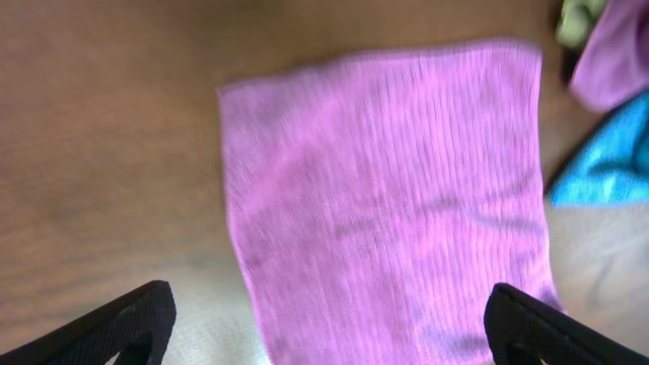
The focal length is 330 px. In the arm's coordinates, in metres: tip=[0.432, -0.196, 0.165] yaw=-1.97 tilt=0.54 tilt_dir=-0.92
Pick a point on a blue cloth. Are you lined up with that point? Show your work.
Blue cloth: pixel (602, 180)
Spot straight below the gripper: (264, 225)
Offset right in the picture ≈ 0.321 m
Offset up in the picture ≈ 0.038 m
Picture right, in the arm's axes = (cos(yaw), sin(yaw)) = (cos(-1.97), sin(-1.97)) = (-0.389, -0.921)
Picture up, in the arm's axes = (-sin(yaw), cos(yaw)) = (0.921, -0.389)
Move = offset right × picture right + offset up × picture up = 0.321 × (-0.389, -0.921) + 0.038 × (0.921, -0.389) = (-0.090, -0.310) m
Target = tip + move = (0.432, -0.196) + (-0.090, -0.310) = (0.342, -0.506) m
Distance to move = √((-0.090)² + (-0.310)²) = 0.323 m
Lined up (within 0.02 m)? 0.323 ≥ 0.02, so no
